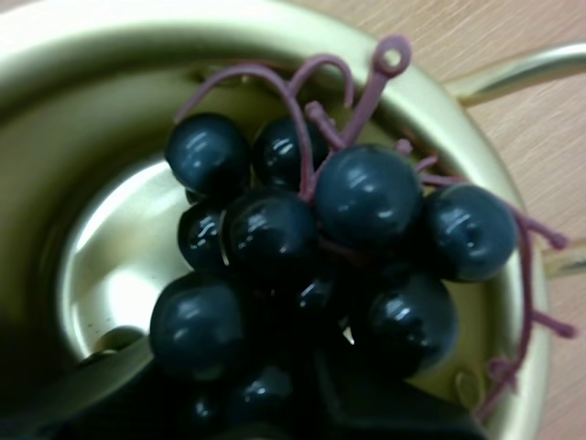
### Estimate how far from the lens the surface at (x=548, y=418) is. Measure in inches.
Looks like 7.1 inches.

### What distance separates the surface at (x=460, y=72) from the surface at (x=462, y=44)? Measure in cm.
Approximately 1.1 centimetres.

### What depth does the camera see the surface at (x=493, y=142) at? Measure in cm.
Maybe 15.6 centimetres.

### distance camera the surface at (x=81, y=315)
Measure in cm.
Its depth is about 13.4 centimetres.

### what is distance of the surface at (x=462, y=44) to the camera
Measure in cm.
About 14.6 centimetres from the camera.

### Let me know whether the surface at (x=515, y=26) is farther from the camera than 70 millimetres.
Yes

